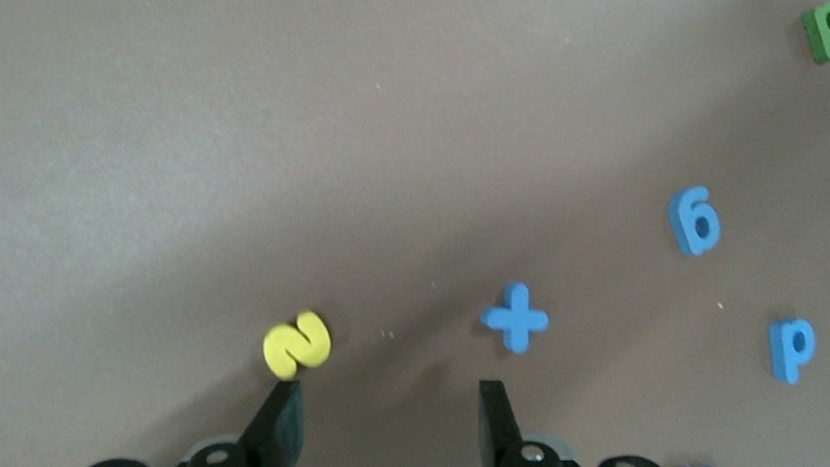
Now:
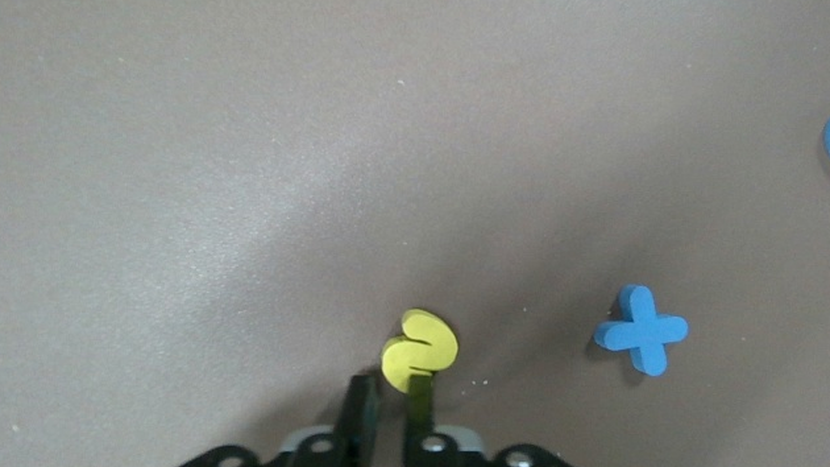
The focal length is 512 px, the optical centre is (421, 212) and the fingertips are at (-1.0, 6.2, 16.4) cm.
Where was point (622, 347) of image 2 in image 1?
[499, 327]
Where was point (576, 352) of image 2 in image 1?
[464, 325]
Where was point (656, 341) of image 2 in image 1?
[524, 327]
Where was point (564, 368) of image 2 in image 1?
[453, 337]
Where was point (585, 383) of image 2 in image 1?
[466, 350]
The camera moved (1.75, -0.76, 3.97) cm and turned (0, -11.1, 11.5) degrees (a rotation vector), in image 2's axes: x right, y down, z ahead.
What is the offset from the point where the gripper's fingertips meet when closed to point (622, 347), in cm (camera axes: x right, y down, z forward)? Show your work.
In image 1: (499, 327)
Lens distortion: small
With the camera's turn undone = (499, 327) rotated by (0, 11.1, -11.5) degrees = (627, 304)
Disparity in y = 304 − 347 = -43 px
Pixels from centre = 304 − 212 = 92 px
Depth = (focal length × move down − pixels from centre × move ahead) / disparity = (512 × (-0.76) − 92 × 3.97) / (-43) = (-389.12 − 365.24) / (-43) = -754.36 / (-43) = 17.5 cm
Right of the camera = (x − centre x) × depth / focal length = (622 − 421) × 17.5 / 512 = 6.9 cm
Down from the camera = (y − centre y) × depth / focal length = (347 − 212) × 17.5 / 512 = 4.6 cm
Offset = (right, down, depth) − fingertips = (6.9, 4.6, 17.5) − (-1.0, 6.2, 16.4) = (7.9, -1.6, 1.1) cm
Between the fingers? no
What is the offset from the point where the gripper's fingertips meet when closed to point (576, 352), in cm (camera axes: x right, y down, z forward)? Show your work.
In image 1: (464, 325)
Lens distortion: small
With the camera's turn undone = (464, 325) rotated by (0, 11.1, -11.5) degrees = (589, 308)
Disparity in y = 308 − 352 = -44 px
Pixels from centre = 308 − 212 = 96 px
Depth = (focal length × move down − pixels from centre × move ahead) / disparity = (512 × (-0.76) − 96 × 3.97) / (-44) = (-389.12 − 381.12) / (-44) = -770.24 / (-44) = 17.5 cm
Right of the camera = (x − centre x) × depth / focal length = (576 − 421) × 17.5 / 512 = 5.3 cm
Down from the camera = (y − centre y) × depth / focal length = (352 − 212) × 17.5 / 512 = 4.8 cm
Offset = (right, down, depth) − fingertips = (5.3, 4.8, 17.5) − (-1.0, 6.2, 16.4) = (6.3, -1.4, 1.1) cm
Between the fingers? no
